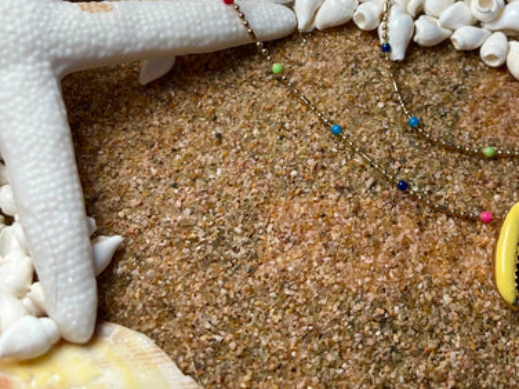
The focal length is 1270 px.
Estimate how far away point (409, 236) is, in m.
0.23
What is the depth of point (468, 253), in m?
0.23
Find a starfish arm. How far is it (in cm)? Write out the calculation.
Location: (156, 29)
Edges: (54, 37), (294, 18)
Span in the image = √((294 − 54)² + (37 − 18)²) = 241 px
Real span ≈ 4.5 cm
Depth = focal length × real span ÷ span in the image = 1270 × 4.5 ÷ 241 = 23.7 cm
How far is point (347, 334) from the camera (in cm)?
22.3
